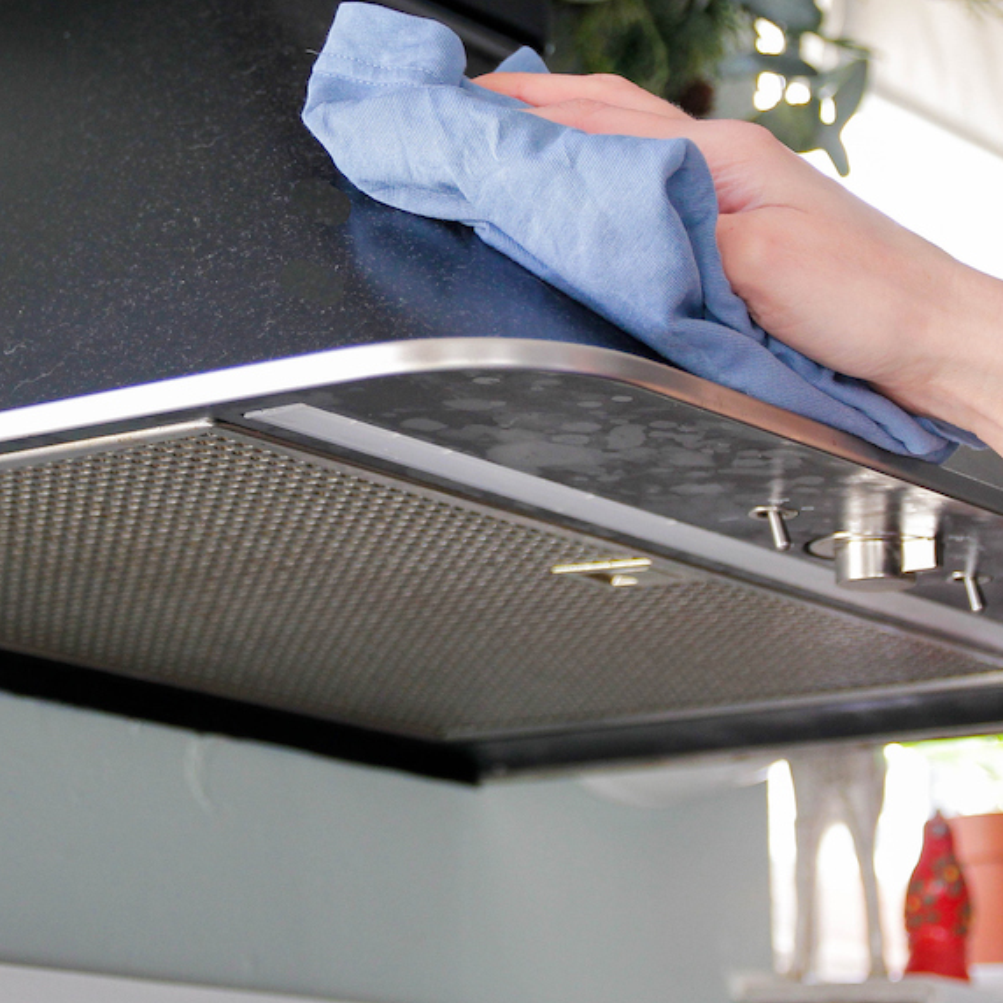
[request] Pick the farther one: the microfiber cloth at x=572, y=213 or the mesh grease filter.
[reply] the mesh grease filter
[request] distance from the mesh grease filter at x=295, y=595 to the microfiber cloth at x=572, y=213 in centimeters? Roughly is fine.
[reply] about 28 centimeters
